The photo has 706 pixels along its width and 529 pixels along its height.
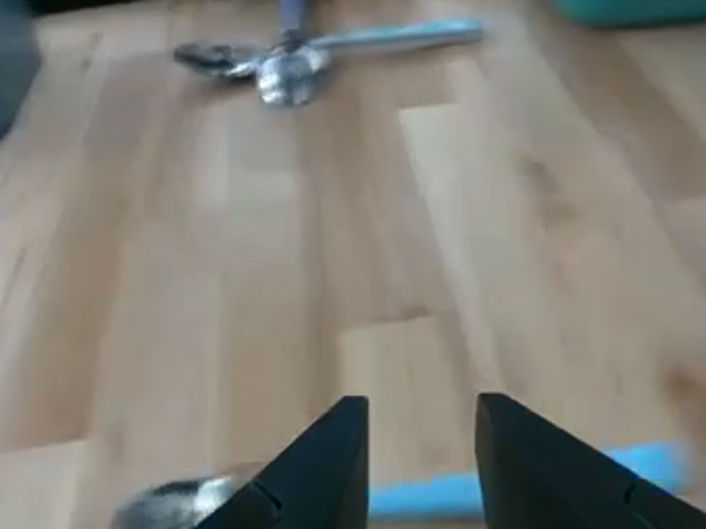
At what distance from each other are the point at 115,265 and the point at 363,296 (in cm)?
10.9

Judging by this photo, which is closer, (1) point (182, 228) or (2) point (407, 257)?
(2) point (407, 257)

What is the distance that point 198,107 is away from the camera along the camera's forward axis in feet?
1.25

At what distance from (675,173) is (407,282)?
0.432 feet

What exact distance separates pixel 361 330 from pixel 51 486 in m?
0.12

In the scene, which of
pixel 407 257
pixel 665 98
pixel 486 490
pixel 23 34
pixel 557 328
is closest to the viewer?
pixel 486 490

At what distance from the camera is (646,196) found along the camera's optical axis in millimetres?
283

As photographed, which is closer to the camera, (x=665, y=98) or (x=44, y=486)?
(x=44, y=486)

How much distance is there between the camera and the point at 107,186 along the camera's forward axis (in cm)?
33.4

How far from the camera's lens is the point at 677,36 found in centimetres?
37.9

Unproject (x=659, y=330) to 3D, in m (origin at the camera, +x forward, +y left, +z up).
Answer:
(0.230, -0.106, -0.023)

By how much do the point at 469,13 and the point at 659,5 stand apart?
0.363 feet

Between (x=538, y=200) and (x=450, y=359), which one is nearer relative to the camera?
(x=450, y=359)

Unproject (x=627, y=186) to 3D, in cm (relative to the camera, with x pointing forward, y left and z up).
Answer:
(29.0, -11.8, 3.3)

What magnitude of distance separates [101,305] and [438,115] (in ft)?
0.61

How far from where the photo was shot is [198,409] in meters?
0.23

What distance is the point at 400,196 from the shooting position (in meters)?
0.30

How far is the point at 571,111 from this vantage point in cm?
33.7

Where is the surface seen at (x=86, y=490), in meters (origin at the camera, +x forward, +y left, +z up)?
(0.209, 0.084, -0.071)

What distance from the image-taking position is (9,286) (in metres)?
0.29

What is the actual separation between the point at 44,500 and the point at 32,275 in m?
0.11

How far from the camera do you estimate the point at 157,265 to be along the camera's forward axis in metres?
0.29

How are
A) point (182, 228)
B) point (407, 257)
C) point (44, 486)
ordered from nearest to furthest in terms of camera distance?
point (44, 486)
point (407, 257)
point (182, 228)
